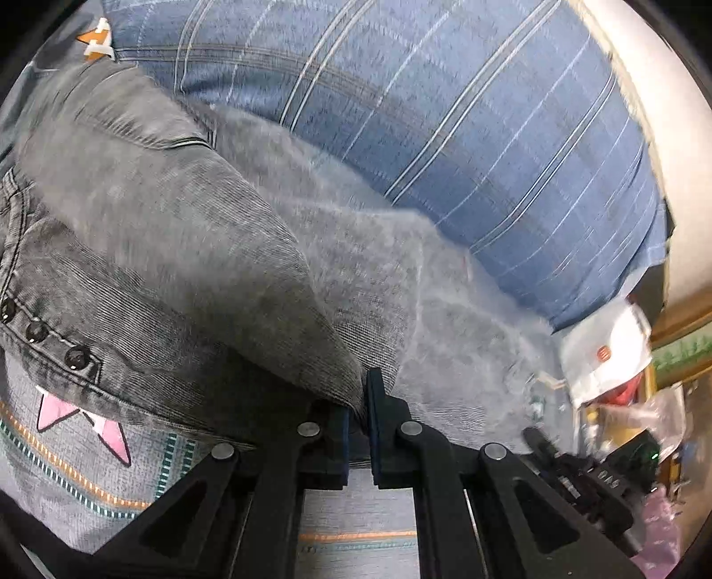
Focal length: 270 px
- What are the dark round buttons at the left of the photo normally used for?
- They are normally used to fasten clothing.
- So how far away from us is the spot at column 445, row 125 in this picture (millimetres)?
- 253 millimeters
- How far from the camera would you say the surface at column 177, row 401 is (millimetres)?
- 84 millimeters
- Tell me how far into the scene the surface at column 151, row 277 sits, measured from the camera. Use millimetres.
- 89 millimeters
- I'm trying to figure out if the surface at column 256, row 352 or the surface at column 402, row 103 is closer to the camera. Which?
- the surface at column 256, row 352
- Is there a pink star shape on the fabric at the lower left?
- Yes, there is a pink star shape on the fabric there.
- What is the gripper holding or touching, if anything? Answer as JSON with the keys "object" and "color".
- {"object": "denim garment", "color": "grey"}
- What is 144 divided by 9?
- It is 16.
